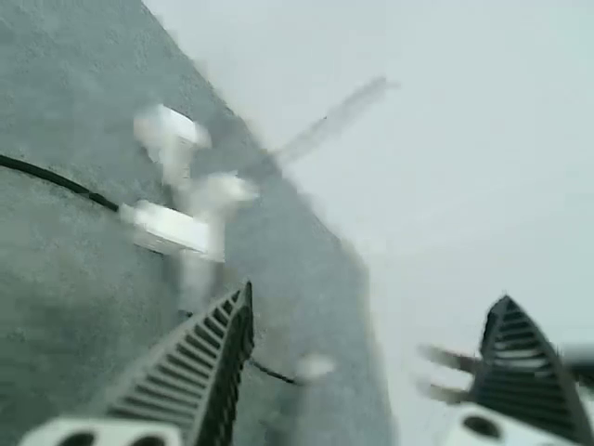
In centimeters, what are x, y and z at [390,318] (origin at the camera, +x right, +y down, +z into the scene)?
(15.8, 15.8, 70.5)

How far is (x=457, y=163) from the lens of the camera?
23.47 inches

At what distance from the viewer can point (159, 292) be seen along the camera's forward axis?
0.26 m

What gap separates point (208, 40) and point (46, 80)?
0.23m

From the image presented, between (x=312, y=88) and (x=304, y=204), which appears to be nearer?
(x=312, y=88)

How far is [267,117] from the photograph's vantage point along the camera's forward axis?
51.1 cm

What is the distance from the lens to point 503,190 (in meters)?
0.64

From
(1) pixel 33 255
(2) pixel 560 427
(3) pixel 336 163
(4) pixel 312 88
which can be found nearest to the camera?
(2) pixel 560 427

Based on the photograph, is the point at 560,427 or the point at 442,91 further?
the point at 442,91

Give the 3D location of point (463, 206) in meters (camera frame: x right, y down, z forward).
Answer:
(0.265, -0.028, 0.666)

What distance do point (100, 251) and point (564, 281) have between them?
2.078 feet

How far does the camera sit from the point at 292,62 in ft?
1.51

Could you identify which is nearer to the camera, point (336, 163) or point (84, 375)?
point (84, 375)

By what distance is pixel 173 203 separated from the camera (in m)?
0.31

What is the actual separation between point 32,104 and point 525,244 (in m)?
0.69

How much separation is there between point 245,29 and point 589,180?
1.797ft

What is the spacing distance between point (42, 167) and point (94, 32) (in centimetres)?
13.3

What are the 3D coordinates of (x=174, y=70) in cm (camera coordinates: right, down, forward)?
(-11.1, -14.1, 38.5)

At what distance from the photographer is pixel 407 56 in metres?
0.47

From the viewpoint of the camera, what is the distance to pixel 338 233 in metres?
0.70

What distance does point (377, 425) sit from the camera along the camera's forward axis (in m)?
0.56

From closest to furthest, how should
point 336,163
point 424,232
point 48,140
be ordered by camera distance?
1. point 48,140
2. point 336,163
3. point 424,232

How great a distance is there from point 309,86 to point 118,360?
0.37 meters
